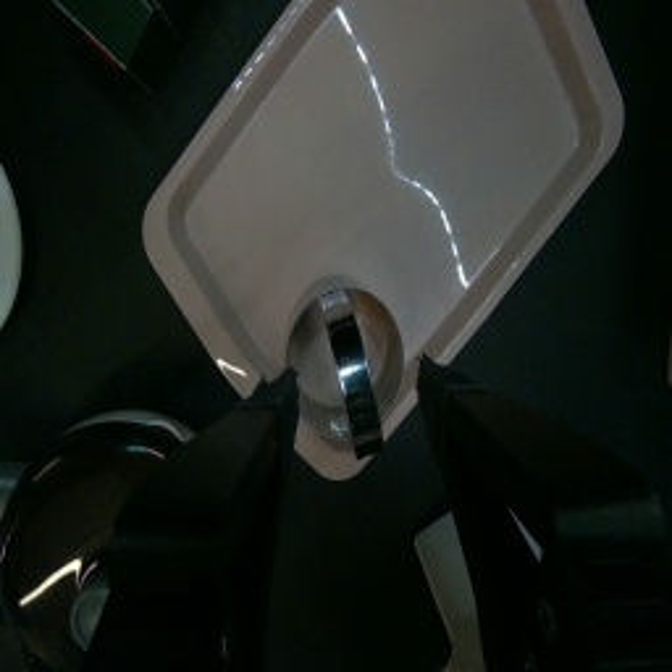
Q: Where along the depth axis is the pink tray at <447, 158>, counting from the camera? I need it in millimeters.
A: I'd say 208 mm.
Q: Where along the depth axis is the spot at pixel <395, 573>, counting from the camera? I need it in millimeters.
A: I'd say 248 mm.
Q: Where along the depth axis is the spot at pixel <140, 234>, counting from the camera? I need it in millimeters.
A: I'd say 202 mm.
